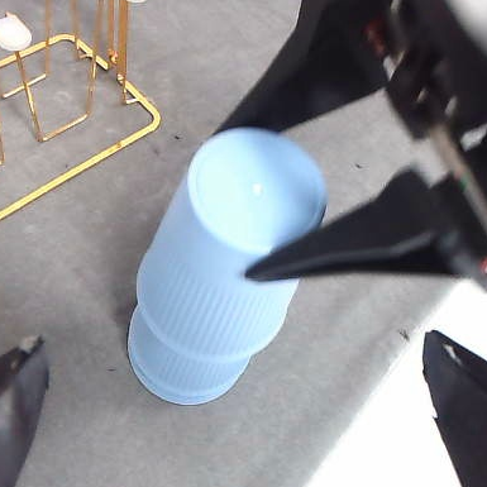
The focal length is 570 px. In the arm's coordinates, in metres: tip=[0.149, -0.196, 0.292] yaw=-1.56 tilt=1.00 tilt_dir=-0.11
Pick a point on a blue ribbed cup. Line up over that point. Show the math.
Blue ribbed cup: pixel (251, 194)
Going straight down, the gripper lands: below the image
Offset right in the image ≈ 0.016 m
Offset up in the image ≈ 0.091 m
Image right, in the arm's axes = (cos(yaw), sin(yaw)) = (cos(-1.56), sin(-1.56)) = (0.011, -1.000)
Image up, in the arm's axes = (-sin(yaw), cos(yaw)) = (1.000, 0.011)
Move = offset right × image right + offset up × image up = 0.016 × (0.011, -1.000) + 0.091 × (1.000, 0.011) = (0.091, -0.015) m
Goal = tip + move = (0.149, -0.196) + (0.091, -0.015) = (0.240, -0.211) m
Length of the move = √(0.091² + (-0.015)²) = 0.092 m
Lined up already (within 0.02 m)? 0.092 ≥ 0.02, so no
